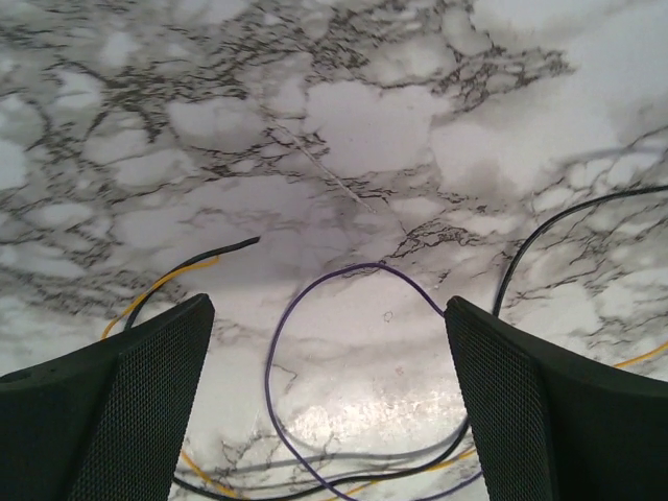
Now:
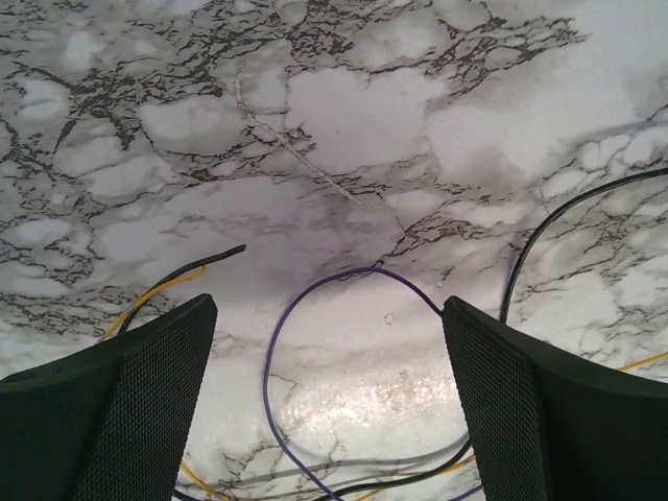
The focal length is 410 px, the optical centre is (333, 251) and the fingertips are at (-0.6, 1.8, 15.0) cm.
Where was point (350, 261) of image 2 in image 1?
[354, 259]
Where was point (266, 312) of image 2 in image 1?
[273, 304]
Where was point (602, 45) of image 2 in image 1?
[590, 77]
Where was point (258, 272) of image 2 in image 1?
[267, 265]
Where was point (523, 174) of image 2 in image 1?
[516, 189]
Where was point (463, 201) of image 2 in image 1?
[462, 210]
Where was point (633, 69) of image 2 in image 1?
[616, 100]
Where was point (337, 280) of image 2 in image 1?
[342, 276]
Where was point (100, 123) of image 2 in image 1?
[130, 116]
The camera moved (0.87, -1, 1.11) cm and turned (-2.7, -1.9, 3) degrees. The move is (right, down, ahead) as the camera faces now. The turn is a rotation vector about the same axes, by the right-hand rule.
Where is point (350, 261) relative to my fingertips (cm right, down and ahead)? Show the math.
Same point in image 1: (354, 259)
Lens distortion: small
Without the rotation = (354, 259) rotated by (2.7, 1.9, -3) degrees = (368, 238)
Disparity in y = 238 - 261 = -23 px
Pixels from centre = 238 - 251 = -13 px
Depth = (focal length · move down - pixels from centre · move ahead) / disparity = (410 · (-1) - (-13) · 1.11) / (-23) = (-410 - (-14.43)) / (-23) = -395.57 / (-23) = 17.2 cm
Right of the camera = (x - centre x) · depth / focal length = (350 - 333) · 17.2 / 410 = 0.7 cm
Down from the camera = (y - centre y) · depth / focal length = (261 - 251) · 17.2 / 410 = 0.4 cm
From the fingertips = (right, down, depth) - fingertips = (0.7, 0.4, 17.2) - (-0.6, 1.8, 15.0) = (1.3, -1.4, 2.2) cm
Between the fingers? no
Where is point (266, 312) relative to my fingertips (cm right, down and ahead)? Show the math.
Same point in image 1: (273, 304)
Lens distortion: small
Without the rotation = (273, 304) rotated by (2.7, 1.9, -3) degrees = (289, 287)
Disparity in y = 287 - 312 = -25 px
Pixels from centre = 287 - 251 = 36 px
Depth = (focal length · move down - pixels from centre · move ahead) / disparity = (410 · (-1) - 36 · 1.11) / (-25) = (-410 - 39.96) / (-25) = -449.96 / (-25) = 18.0 cm
Right of the camera = (x - centre x) · depth / focal length = (266 - 333) · 18.0 / 410 = -2.9 cm
Down from the camera = (y - centre y) · depth / focal length = (312 - 251) · 18.0 / 410 = 2.7 cm
From the fingertips = (right, down, depth) - fingertips = (-2.9, 2.7, 18.0) - (-0.6, 1.8, 15.0) = (-2.3, 0.9, 3.0) cm
Between the fingers? no
